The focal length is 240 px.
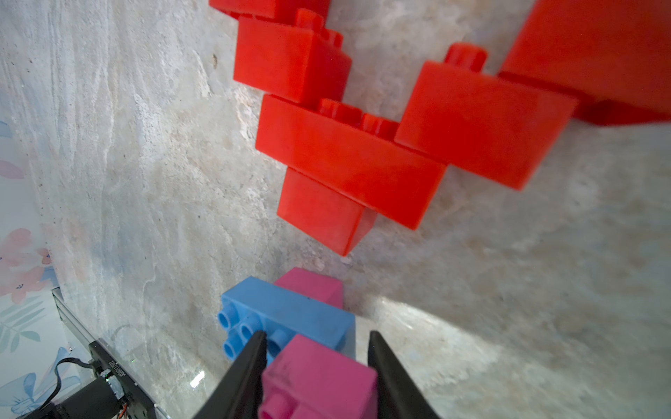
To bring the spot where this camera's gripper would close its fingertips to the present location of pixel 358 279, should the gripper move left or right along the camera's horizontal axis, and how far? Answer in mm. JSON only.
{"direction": "right", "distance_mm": 17}

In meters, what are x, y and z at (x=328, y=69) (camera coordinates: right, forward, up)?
(0.002, 0.083, 0.046)

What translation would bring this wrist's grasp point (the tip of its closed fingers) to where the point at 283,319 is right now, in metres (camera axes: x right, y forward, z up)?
(-0.016, 0.001, 0.009)

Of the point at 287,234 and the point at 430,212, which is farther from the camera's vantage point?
the point at 287,234

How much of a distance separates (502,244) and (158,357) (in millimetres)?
362

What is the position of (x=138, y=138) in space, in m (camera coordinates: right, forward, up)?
(-0.148, 0.190, 0.054)

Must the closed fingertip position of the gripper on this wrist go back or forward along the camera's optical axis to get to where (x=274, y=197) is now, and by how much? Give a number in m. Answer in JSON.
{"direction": "forward", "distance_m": 0.038}

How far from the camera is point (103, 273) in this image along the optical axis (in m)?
0.31

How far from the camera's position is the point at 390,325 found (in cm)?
11.5

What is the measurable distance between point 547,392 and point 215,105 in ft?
0.65

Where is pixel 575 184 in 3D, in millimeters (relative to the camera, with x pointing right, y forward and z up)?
(77, 71, 7)

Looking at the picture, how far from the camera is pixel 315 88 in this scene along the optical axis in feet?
0.27

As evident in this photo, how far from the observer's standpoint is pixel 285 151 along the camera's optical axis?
0.08 m

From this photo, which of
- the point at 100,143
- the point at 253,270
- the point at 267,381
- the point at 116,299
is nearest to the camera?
the point at 267,381

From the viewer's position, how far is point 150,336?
0.28 metres

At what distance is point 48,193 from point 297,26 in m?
0.50

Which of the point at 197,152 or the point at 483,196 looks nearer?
the point at 483,196

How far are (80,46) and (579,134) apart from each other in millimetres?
333

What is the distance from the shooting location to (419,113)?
0.201 ft

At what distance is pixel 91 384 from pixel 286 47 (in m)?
0.55

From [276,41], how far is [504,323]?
12.6 centimetres

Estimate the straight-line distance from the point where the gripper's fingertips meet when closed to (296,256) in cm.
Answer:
5.0

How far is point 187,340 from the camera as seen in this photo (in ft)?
0.77

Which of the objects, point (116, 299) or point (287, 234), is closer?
point (287, 234)

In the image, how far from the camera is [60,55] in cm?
22.6

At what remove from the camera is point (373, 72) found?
9.3cm

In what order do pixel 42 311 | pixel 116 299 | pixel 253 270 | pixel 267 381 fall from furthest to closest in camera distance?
pixel 42 311
pixel 116 299
pixel 253 270
pixel 267 381
